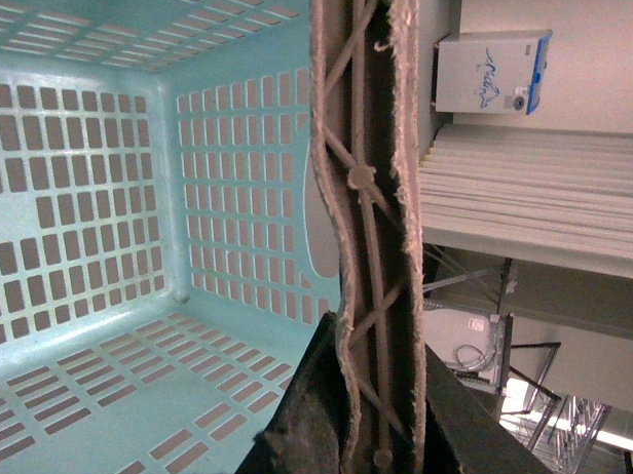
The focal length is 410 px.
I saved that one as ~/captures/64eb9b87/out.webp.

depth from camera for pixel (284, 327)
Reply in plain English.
In this image, the depth of pixel (284, 327) is roughly 325 millimeters.

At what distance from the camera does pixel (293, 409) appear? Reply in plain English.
The distance from the camera to pixel (293, 409) is 66 millimeters.

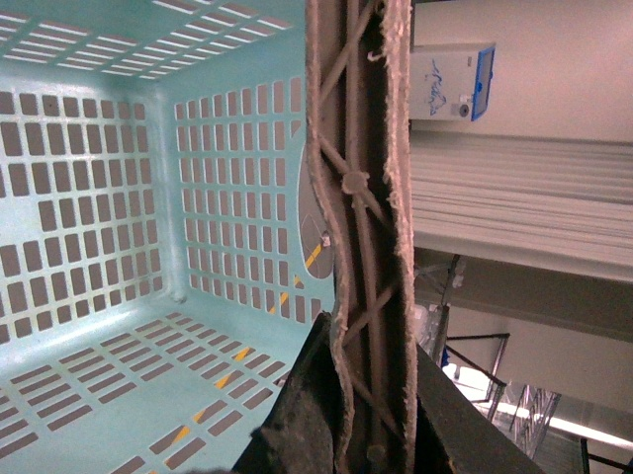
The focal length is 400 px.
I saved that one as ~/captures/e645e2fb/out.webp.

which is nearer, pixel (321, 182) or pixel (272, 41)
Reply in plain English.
Measured from the camera, the closer of pixel (321, 182) and pixel (272, 41) is pixel (321, 182).

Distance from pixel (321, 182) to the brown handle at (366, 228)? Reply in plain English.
Measured in 3D, the distance from the brown handle at (366, 228) to pixel (321, 182) is 12 millimeters.

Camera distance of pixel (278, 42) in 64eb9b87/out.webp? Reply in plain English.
Along the camera's viewing axis, pixel (278, 42) in 64eb9b87/out.webp is 263 millimeters out.

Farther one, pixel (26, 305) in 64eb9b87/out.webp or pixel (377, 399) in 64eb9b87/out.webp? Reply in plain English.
Of pixel (26, 305) in 64eb9b87/out.webp and pixel (377, 399) in 64eb9b87/out.webp, the one sitting further away is pixel (26, 305) in 64eb9b87/out.webp.

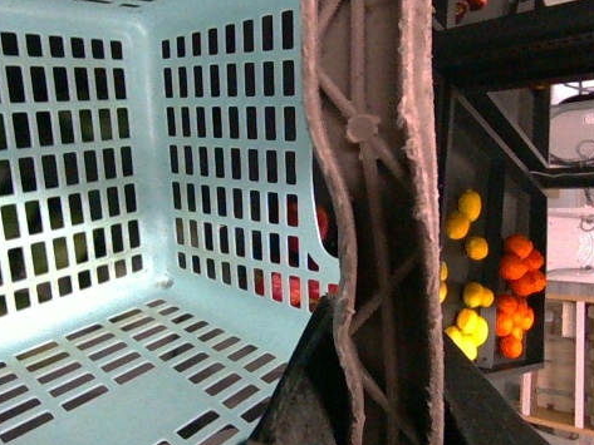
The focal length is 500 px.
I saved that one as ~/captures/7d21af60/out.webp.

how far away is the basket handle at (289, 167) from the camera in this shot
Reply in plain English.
The z-distance from the camera to the basket handle at (289, 167) is 300 millimeters.

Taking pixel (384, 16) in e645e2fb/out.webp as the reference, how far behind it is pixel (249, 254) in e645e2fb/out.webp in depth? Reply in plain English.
The depth gap between pixel (384, 16) in e645e2fb/out.webp and the farther pixel (249, 254) in e645e2fb/out.webp is 254 millimeters.

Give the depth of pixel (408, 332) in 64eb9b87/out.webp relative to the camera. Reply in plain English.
From where the picture was taken, pixel (408, 332) in 64eb9b87/out.webp is about 73 millimeters away.

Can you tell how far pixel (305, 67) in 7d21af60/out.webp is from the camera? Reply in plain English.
Judging by eye, pixel (305, 67) in 7d21af60/out.webp is 72 millimeters from the camera.

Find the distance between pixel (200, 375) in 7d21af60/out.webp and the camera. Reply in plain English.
Judging by eye, pixel (200, 375) in 7d21af60/out.webp is 297 millimeters from the camera.

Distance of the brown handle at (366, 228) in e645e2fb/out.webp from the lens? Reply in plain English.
Along the camera's viewing axis, the brown handle at (366, 228) in e645e2fb/out.webp is 75 millimeters out.

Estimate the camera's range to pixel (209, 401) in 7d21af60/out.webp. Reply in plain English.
Measured from the camera, pixel (209, 401) in 7d21af60/out.webp is 278 millimeters away.

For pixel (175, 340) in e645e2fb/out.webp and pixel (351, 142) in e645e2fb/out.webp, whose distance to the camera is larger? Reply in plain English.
Of the two, pixel (175, 340) in e645e2fb/out.webp and pixel (351, 142) in e645e2fb/out.webp, the farther is pixel (175, 340) in e645e2fb/out.webp.

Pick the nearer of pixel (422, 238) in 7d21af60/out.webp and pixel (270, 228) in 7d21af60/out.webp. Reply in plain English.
Measured from the camera, the closer of pixel (422, 238) in 7d21af60/out.webp and pixel (270, 228) in 7d21af60/out.webp is pixel (422, 238) in 7d21af60/out.webp.

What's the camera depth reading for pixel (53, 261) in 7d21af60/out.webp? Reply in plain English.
The camera depth at pixel (53, 261) in 7d21af60/out.webp is 330 millimeters.

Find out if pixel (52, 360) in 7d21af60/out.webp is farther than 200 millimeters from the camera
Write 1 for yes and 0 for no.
1

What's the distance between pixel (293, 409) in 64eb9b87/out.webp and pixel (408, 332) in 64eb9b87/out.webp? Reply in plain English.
The direct distance between pixel (293, 409) in 64eb9b87/out.webp and pixel (408, 332) in 64eb9b87/out.webp works out to 24 millimeters.

